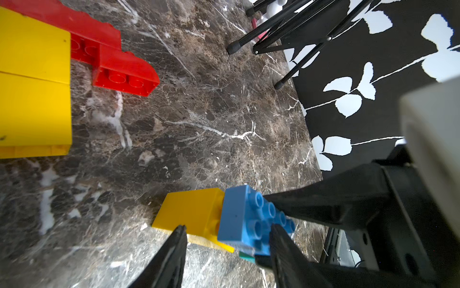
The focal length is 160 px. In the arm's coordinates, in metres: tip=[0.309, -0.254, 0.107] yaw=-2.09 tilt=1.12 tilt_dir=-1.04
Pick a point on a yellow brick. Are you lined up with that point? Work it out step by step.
Yellow brick: pixel (36, 44)
Spot straight below the gripper: (226, 231)
Error right in the picture ≈ -0.111 m
Error up in the picture ≈ 0.098 m
Picture right, in the arm's axes = (cos(yaw), sin(yaw)) = (cos(-2.09), sin(-2.09)) = (-0.496, -0.868)
Picture up, in the arm's axes = (-sin(yaw), cos(yaw)) = (0.868, -0.496)
Move = error right · picture right + error up · picture up = -0.111 · (-0.496, -0.868) + 0.098 · (0.868, -0.496) = (0.140, 0.048) m
Goal = tip + move = (0.309, -0.254) + (0.140, 0.048) = (0.449, -0.206) m
Length of the move = √(0.140² + 0.048²) = 0.148 m
Lined up (within 0.02 m)? 0.148 ≥ 0.02, so no
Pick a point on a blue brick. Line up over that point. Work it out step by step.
Blue brick: pixel (250, 214)
Spot straight below the gripper: (226, 231)
Error right in the picture ≈ 0.009 m
Error up in the picture ≈ 0.009 m
Picture right, in the arm's axes = (cos(yaw), sin(yaw)) = (cos(-2.09), sin(-2.09)) = (-0.496, -0.868)
Picture up, in the arm's axes = (-sin(yaw), cos(yaw)) = (0.868, -0.496)
Move = error right · picture right + error up · picture up = 0.009 · (-0.496, -0.868) + 0.009 · (0.868, -0.496) = (0.003, -0.012) m
Goal = tip + move = (0.309, -0.254) + (0.003, -0.012) = (0.312, -0.266) m
Length of the move = √(0.003² + (-0.012)²) = 0.012 m
Already lined up (within 0.02 m)? 0.012 < 0.02, so yes
